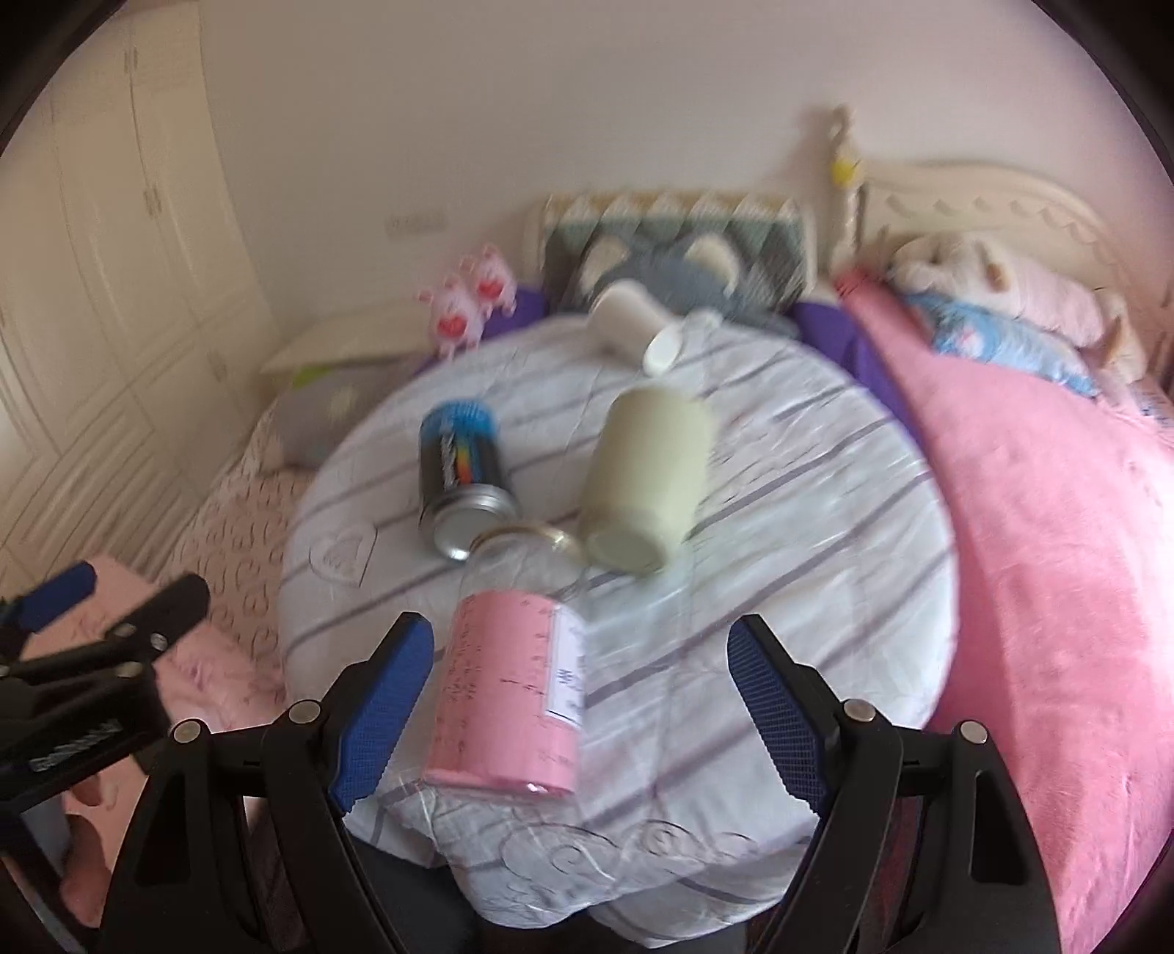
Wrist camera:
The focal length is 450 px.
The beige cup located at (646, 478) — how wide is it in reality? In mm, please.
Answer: I'd say 70 mm.
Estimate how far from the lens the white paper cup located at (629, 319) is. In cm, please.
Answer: Roughly 42.6 cm.
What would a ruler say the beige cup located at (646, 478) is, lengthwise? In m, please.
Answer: It's 0.120 m long.
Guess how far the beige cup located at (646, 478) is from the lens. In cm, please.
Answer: It's about 25.4 cm away.
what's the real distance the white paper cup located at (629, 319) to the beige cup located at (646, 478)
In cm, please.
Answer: About 24.2 cm apart.
